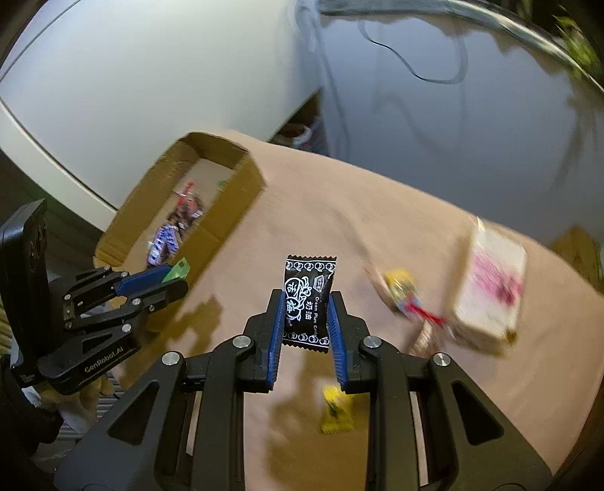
Tell me how far into the scene the box located at column 242, row 204 sits, measured from the camera. Answer in mm. Leave out the unit. 272
From the camera, how far is pixel column 317, row 136 in mm? Leave out the unit. 750
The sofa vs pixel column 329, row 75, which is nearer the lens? Can't see any sofa.
How far back from the lens is pixel column 219, row 202 in mm? Leave out the unit. 235
Next, the distance between pixel column 211, row 258 and the pink-brown table located at column 340, row 212. Answer in mm. Leave out the unit. 162
Point to a yellow-red packet, then give the depth in mm. column 402, row 289, 189 millimeters
